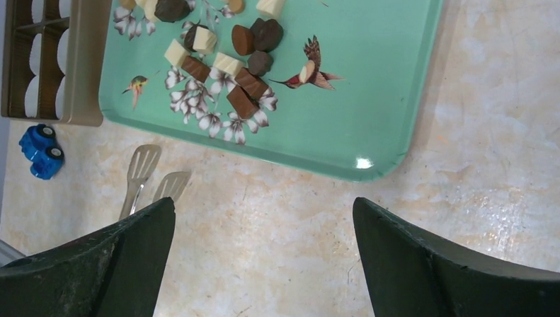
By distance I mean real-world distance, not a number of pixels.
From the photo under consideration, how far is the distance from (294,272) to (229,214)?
0.338 feet

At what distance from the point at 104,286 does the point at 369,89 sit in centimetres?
27.5

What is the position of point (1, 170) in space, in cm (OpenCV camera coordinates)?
(-63.4, 2.8, 67.1)

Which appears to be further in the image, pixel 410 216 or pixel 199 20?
pixel 199 20

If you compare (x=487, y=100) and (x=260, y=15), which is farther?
(x=260, y=15)

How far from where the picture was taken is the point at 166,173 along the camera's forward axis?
423mm

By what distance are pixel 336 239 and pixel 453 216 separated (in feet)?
0.36

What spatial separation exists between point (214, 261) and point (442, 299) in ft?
1.14

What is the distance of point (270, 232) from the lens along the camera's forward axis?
0.35 meters

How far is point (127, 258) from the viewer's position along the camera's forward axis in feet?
0.31

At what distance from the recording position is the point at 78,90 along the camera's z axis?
451 mm

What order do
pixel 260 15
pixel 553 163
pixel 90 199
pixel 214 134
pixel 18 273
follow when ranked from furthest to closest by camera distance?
pixel 90 199 → pixel 214 134 → pixel 260 15 → pixel 553 163 → pixel 18 273

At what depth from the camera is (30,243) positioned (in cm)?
58.3

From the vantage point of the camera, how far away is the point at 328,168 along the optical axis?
1.026 ft

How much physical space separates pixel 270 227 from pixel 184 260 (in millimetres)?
142

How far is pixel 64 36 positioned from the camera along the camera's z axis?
487mm

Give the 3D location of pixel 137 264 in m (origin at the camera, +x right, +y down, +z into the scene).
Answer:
(-0.049, 0.037, 0.103)

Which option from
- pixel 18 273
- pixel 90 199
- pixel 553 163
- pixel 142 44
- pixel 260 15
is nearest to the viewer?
pixel 18 273

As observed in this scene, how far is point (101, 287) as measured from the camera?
0.265 feet

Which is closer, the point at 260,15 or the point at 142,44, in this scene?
the point at 260,15

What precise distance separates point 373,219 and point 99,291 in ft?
0.31

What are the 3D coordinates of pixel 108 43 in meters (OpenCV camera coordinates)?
(-0.261, -0.175, 0.456)

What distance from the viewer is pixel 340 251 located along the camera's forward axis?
0.31m
